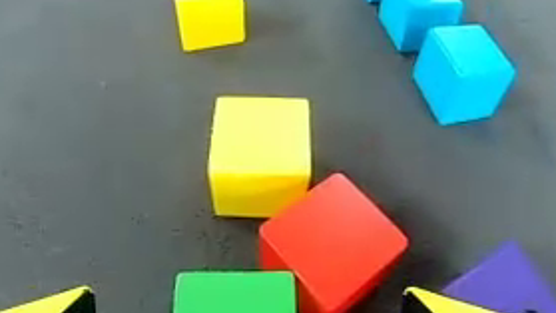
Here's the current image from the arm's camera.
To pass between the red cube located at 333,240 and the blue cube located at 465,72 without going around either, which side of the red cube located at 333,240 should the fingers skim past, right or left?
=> right
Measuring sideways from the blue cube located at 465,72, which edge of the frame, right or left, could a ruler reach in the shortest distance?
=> right
